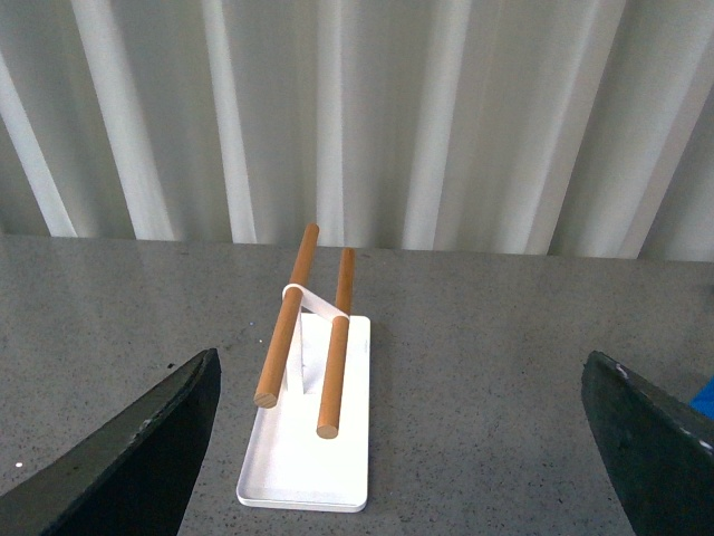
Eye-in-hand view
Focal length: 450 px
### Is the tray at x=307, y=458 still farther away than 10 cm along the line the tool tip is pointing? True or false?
True

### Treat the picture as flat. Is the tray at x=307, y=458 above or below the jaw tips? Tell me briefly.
In the picture, the tray at x=307, y=458 is below the jaw tips.

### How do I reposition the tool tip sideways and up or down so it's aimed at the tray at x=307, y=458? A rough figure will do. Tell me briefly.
Move 5 cm left and 26 cm down to align with the tray at x=307, y=458.

